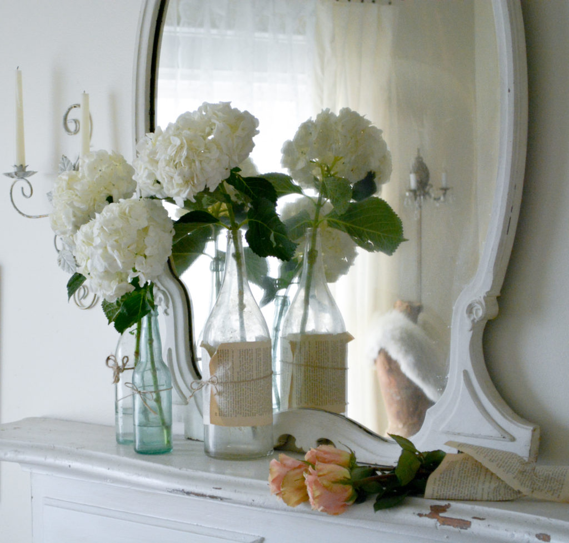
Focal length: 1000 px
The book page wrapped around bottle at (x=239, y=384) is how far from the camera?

4.3 feet

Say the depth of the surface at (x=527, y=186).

4.1 feet

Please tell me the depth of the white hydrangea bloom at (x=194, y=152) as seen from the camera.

4.1 feet

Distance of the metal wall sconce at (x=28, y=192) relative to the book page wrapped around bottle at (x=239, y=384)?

2.1 feet

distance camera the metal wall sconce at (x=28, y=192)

5.7 feet

